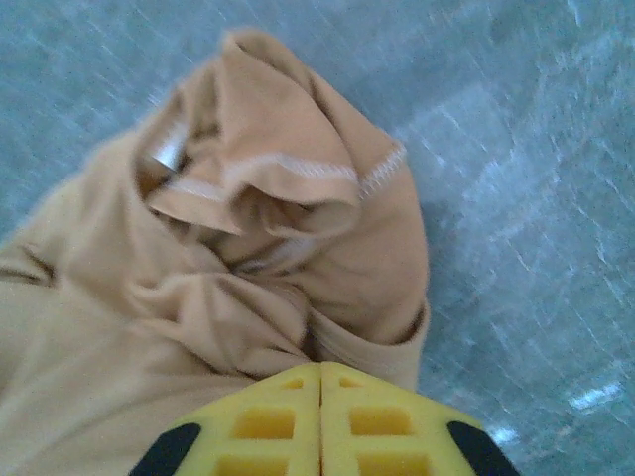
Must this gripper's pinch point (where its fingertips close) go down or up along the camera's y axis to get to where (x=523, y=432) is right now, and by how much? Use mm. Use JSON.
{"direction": "down", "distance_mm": 49}

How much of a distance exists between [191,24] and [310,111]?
0.103m

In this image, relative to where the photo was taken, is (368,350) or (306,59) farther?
(306,59)

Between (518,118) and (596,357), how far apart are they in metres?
0.103

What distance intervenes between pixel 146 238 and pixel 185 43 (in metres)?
0.106

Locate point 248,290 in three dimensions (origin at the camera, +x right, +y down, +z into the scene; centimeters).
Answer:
(-3.0, 2.3, 16.1)

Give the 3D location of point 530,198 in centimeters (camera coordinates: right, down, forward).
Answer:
(8.7, -1.5, 16.1)

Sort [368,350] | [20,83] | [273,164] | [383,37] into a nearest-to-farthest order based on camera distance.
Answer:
[273,164], [368,350], [383,37], [20,83]

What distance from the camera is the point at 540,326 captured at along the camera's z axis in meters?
0.161

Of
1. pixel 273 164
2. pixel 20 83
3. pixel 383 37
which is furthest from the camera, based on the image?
pixel 20 83

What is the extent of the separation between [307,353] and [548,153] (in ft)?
0.436

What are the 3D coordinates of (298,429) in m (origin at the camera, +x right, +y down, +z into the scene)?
(-0.004, 0.032, 0.062)

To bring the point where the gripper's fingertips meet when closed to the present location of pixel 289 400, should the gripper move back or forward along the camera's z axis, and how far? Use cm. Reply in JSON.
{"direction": "back", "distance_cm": 2.2}

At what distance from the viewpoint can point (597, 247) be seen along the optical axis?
15.5 centimetres

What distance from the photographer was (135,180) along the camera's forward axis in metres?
0.156

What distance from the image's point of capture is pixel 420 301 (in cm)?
15.3

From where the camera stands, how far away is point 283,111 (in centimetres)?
14.5

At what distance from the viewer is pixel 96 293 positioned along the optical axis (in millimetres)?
182

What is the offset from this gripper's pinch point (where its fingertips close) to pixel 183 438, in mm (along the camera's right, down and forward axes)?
(-22, -4, -34)

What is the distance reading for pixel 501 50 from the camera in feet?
0.534

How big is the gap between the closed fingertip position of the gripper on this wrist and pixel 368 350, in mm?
65

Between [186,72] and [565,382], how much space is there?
0.749 ft

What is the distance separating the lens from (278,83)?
14.8 cm

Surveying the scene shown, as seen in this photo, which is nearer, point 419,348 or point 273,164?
point 273,164

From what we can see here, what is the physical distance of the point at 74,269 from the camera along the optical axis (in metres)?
0.184

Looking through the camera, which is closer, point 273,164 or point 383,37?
point 273,164
